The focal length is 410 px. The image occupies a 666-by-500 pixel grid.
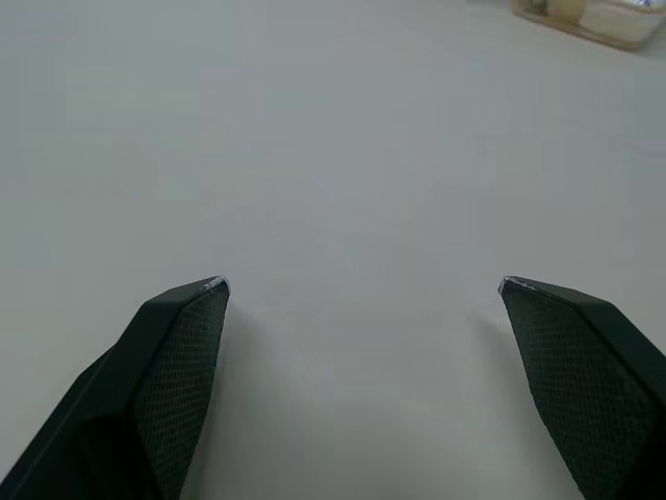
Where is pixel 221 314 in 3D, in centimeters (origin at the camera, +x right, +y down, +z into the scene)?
(-2.8, 1.6, 10.2)

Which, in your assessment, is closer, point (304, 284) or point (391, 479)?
point (391, 479)

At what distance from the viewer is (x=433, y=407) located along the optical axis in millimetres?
96

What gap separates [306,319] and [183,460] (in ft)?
0.157

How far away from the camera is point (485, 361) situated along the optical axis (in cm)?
10.4

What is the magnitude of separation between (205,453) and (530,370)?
0.071 m

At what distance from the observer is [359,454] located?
0.089 m

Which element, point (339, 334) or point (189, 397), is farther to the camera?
point (339, 334)

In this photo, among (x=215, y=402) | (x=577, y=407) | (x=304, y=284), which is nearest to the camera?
(x=577, y=407)

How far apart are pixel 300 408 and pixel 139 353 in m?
0.044

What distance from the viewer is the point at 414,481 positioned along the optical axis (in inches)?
3.35

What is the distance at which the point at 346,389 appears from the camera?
3.90 inches

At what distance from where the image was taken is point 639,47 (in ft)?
1.112

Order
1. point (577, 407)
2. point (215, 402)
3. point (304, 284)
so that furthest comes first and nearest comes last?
point (304, 284), point (215, 402), point (577, 407)

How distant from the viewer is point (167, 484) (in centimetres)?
6.4

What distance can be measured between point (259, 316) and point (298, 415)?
0.093ft

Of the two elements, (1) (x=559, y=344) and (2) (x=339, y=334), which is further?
(2) (x=339, y=334)

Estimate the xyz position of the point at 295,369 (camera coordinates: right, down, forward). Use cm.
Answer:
(-0.9, 2.9, 10.1)

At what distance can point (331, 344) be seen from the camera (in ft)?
0.352

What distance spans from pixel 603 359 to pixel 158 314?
7.5cm

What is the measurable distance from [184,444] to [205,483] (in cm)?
1.5

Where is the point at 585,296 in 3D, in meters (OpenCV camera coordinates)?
(0.050, 0.009, 0.079)

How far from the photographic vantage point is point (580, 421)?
0.227ft
